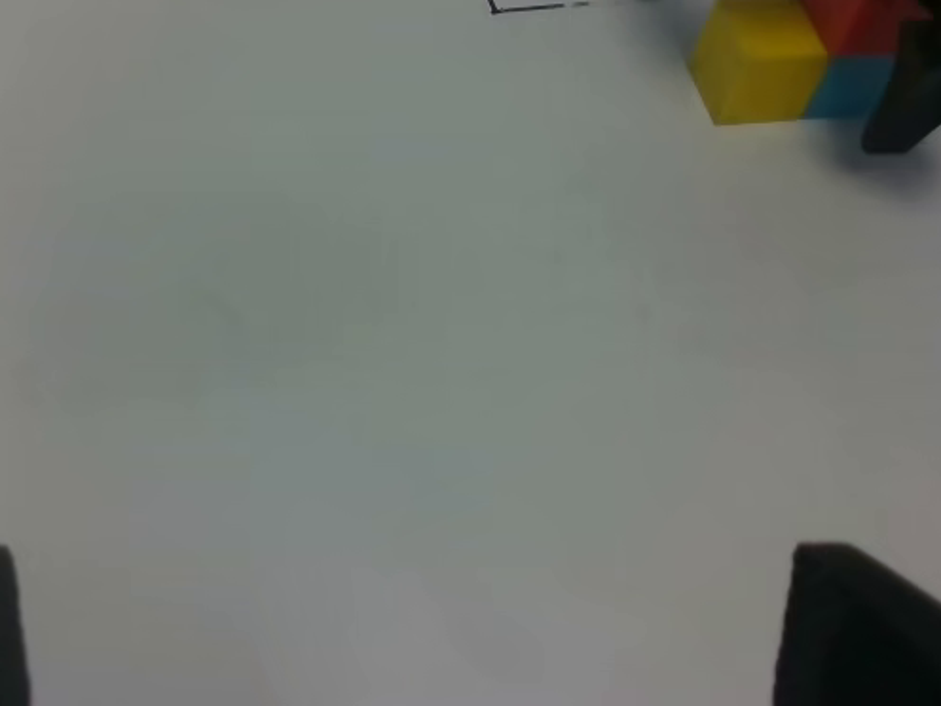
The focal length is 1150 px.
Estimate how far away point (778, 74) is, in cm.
48.7
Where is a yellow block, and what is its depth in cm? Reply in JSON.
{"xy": [761, 57], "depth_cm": 47.9}
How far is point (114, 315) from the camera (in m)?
0.422
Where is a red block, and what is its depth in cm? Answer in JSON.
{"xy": [858, 8], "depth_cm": 46.1}
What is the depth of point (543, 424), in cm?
40.6
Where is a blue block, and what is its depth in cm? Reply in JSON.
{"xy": [850, 90], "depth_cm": 50.0}
